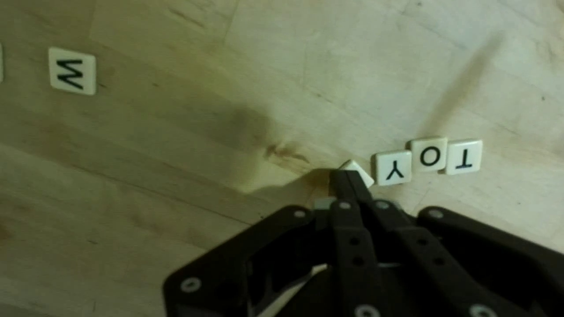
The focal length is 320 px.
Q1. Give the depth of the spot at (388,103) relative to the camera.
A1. 6.5 inches from the camera.

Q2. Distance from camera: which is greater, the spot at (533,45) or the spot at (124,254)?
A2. Looks like the spot at (124,254).

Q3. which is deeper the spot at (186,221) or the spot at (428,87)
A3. The spot at (186,221) sits farther back.

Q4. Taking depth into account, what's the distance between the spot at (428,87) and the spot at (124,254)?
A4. About 7.7 inches, straight-line.

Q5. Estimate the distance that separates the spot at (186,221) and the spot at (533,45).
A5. Around 7.9 inches, point to point.

